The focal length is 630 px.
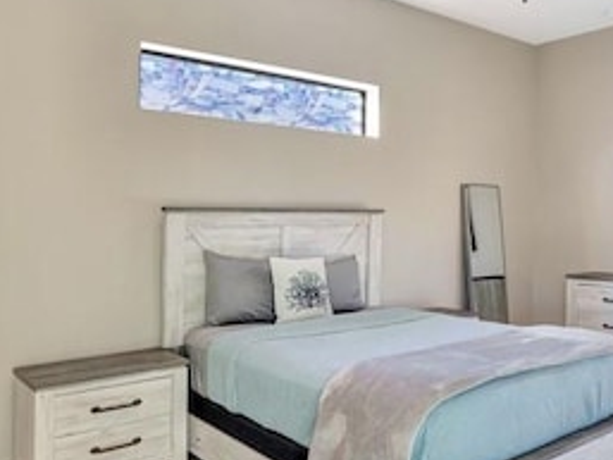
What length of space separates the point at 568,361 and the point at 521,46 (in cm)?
395

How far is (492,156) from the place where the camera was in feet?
17.7

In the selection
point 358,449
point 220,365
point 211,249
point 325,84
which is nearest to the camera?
point 358,449

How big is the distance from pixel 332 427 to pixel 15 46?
2.38 meters

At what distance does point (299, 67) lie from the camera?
4.20 metres

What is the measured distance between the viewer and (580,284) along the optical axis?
489cm

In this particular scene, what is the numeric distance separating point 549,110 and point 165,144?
3.72m

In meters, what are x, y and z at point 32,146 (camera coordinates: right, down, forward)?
(-1.33, -0.42, 3.25)

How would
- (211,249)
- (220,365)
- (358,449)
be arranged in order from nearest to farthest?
(358,449), (220,365), (211,249)

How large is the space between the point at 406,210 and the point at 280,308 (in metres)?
1.63

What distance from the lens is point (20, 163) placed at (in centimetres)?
322

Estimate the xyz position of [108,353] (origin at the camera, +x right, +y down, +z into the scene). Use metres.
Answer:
(-1.02, 0.65, 3.46)

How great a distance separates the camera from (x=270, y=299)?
12.0 feet

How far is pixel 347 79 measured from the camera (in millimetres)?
4466

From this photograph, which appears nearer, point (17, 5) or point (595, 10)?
point (17, 5)

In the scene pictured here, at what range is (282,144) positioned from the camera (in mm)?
4127

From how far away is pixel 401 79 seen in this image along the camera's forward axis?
4784mm

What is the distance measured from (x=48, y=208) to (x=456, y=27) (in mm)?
3522

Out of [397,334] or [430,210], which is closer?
[397,334]

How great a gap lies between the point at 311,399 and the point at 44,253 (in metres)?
1.64

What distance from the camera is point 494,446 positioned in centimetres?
219

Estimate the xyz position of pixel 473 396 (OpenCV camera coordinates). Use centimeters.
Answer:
(60, 59, 218)

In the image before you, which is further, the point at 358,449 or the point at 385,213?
the point at 385,213
